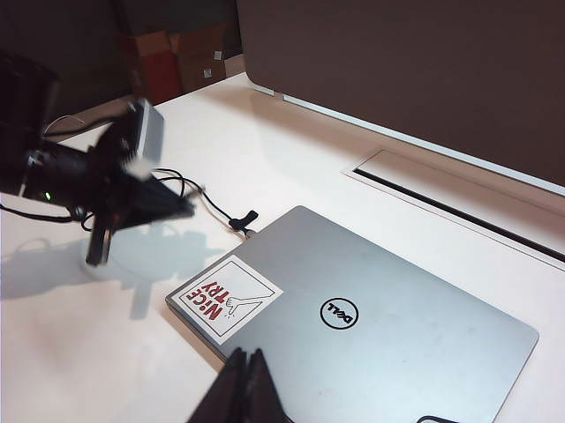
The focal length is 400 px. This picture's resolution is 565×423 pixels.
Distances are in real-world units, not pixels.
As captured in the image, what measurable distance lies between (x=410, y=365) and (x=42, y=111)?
401mm

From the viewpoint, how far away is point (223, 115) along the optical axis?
886mm

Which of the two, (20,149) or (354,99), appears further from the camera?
(354,99)

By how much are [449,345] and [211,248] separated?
1.025ft

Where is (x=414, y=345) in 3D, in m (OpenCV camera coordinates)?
(0.124, 0.133, 0.394)

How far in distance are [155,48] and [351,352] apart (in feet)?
9.33

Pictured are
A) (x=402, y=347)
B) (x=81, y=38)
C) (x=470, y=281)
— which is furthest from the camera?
(x=81, y=38)

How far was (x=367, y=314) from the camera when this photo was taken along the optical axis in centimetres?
42.6

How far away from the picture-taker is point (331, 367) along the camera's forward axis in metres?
0.38

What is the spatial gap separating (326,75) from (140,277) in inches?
20.50

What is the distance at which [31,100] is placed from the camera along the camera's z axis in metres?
0.33

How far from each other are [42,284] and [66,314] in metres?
0.07

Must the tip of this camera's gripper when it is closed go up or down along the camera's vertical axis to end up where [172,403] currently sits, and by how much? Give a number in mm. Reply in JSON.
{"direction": "down", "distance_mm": 143}

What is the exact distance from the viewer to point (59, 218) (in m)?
0.60

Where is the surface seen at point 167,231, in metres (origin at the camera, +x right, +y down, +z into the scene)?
(-0.173, 0.030, 0.577)

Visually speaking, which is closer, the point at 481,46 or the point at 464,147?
the point at 481,46

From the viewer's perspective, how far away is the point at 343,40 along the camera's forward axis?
71.6 centimetres

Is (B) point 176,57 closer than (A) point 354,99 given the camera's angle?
No

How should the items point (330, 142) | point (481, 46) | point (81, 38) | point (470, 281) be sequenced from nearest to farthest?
point (470, 281) < point (481, 46) < point (330, 142) < point (81, 38)

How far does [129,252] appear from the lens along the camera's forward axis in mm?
545

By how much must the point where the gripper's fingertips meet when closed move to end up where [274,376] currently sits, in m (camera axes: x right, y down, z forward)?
(-0.003, 0.119, 0.280)

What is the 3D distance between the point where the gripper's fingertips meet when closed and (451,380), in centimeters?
33.3

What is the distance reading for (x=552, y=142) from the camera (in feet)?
1.84

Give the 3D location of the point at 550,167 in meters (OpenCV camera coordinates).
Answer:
(0.380, -0.061, 0.583)

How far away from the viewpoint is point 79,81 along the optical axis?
2.75 m

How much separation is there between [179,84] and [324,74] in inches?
96.95

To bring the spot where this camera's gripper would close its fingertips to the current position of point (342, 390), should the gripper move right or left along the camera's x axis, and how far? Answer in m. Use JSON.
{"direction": "right", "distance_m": 0.058}
